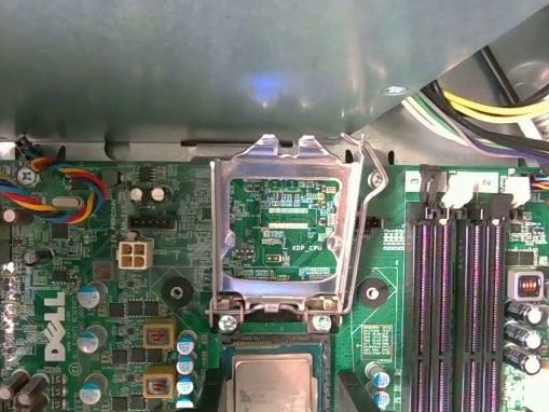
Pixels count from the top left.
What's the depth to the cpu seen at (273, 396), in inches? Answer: 6.2 inches
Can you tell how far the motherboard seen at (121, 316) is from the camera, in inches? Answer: 6.2 inches
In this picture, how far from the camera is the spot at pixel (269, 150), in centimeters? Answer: 13.3 centimeters
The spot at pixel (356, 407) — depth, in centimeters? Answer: 12.3 centimeters
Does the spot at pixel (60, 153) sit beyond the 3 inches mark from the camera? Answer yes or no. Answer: Yes
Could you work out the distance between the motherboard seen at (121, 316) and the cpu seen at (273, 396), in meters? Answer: 0.065 meters
